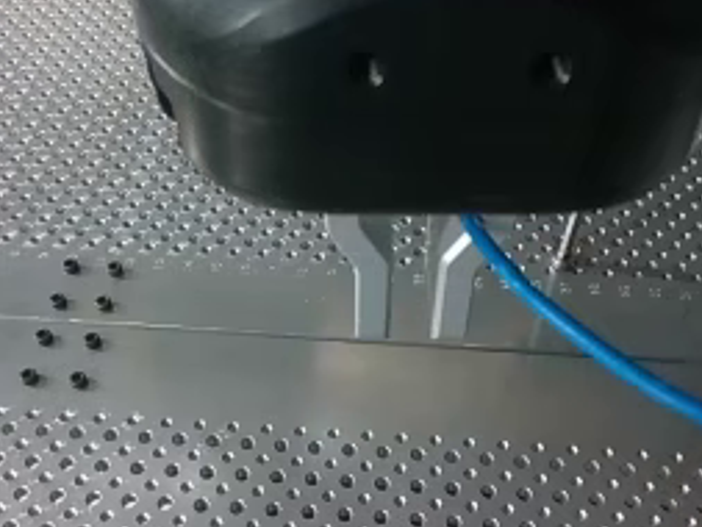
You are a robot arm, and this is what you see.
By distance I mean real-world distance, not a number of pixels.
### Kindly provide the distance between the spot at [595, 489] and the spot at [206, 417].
229 millimetres

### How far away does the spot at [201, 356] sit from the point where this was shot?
531 millimetres

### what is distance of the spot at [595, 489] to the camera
478 millimetres

